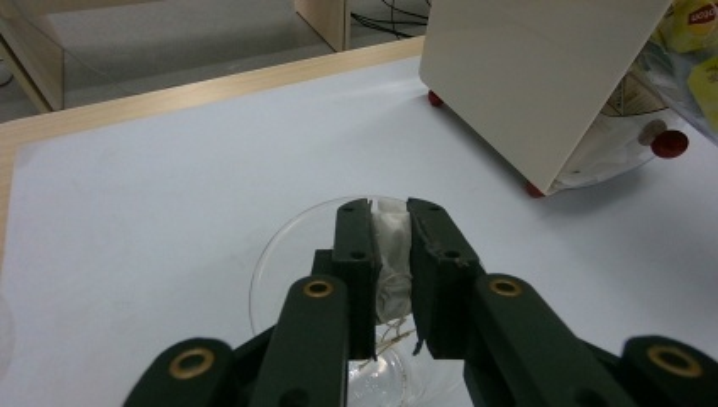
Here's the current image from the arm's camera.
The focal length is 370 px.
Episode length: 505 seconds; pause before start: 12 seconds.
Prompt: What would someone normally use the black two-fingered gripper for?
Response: Gripping and moving objects

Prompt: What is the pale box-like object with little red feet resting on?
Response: It is resting on the white surface of the table.

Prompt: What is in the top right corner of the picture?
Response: There are yellow packets there, one with a red label, in what looks like clear plastic.

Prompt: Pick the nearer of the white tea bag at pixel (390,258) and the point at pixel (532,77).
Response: The white tea bag

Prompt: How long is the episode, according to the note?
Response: The episode is 505 seconds long.

